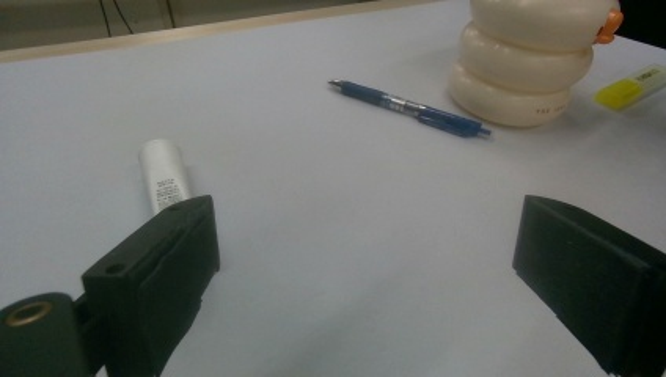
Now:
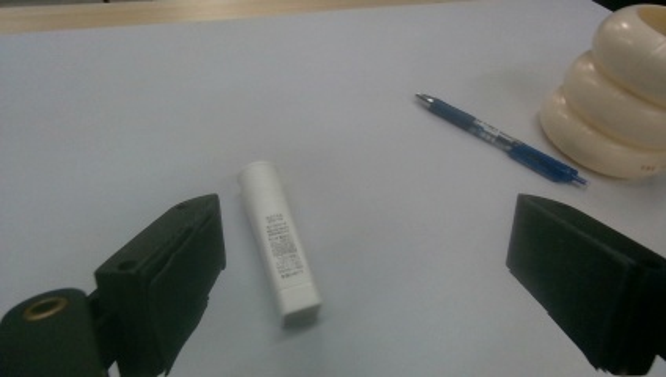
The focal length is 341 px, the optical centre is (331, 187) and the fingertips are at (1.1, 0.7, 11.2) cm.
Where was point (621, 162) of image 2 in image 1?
[520, 110]
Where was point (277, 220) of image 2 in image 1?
[168, 184]
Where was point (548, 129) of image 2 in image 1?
[456, 95]
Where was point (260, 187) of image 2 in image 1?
[155, 158]
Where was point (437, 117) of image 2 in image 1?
[350, 98]
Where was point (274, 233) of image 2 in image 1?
[163, 194]
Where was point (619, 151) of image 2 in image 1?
[519, 101]
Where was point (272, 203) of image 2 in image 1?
[166, 171]
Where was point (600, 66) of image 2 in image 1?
[482, 28]
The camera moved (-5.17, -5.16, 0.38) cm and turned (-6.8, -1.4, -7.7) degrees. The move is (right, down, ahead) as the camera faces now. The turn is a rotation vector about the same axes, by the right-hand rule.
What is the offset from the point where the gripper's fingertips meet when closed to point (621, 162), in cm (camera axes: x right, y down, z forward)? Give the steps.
In image 1: (520, 110)
Lens distortion: small
Without the rotation = (520, 110) rotated by (6.8, 1.4, 7.7) degrees = (549, 93)
Parallax in x = 549 - 621 = -72 px
Pixels from centre = 549 - 331 = 218 px
Depth = (focal length · move right - pixels from centre · move ahead) / parallax = (341 · (-5.17) - 218 · 0.38) / (-72) = (-1762.97 - 82.84) / (-72) = -1845.81 / (-72) = 25.6 cm
Right of the camera ≈ 22.0 cm
Down from the camera ≈ -1.9 cm
From the fingertips = (right, down, depth) - fingertips = (22.0, -1.9, 25.6) - (1.1, 0.7, 11.2) = (20.9, -2.6, 14.4) cm
Between the fingers? no
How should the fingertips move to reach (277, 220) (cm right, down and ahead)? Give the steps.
In image 1: (168, 184)
Lens distortion: small
Without the rotation = (168, 184) rotated by (6.8, 1.4, 7.7) degrees = (181, 122)
Parallax in y = 122 - 220 = -98 px
Pixels from centre = 122 - 187 = -65 px
Depth = (focal length · move down - pixels from centre · move ahead) / parallax = (341 · (-5.16) - (-65) · 0.38) / (-98) = (-1759.56 - (-24.7)) / (-98) = -1734.86 / (-98) = 17.7 cm
Right of the camera = (x - centre x) · depth / focal length = (277 - 331) · 17.7 / 341 = -2.8 cm
Down from the camera = (y - centre y) · depth / focal length = (220 - 187) · 17.7 / 341 = 1.7 cm
From the fingertips = (right, down, depth) - fingertips = (-2.8, 1.7, 17.7) - (1.1, 0.7, 11.2) = (-3.9, 1.0, 6.5) cm
Between the fingers? no
